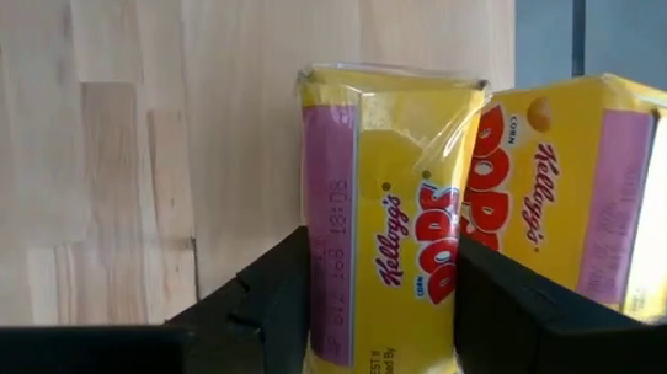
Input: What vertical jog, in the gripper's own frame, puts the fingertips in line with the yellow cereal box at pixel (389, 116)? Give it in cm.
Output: 3.8 centimetres up.
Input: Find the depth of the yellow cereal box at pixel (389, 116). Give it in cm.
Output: 8.0 centimetres.
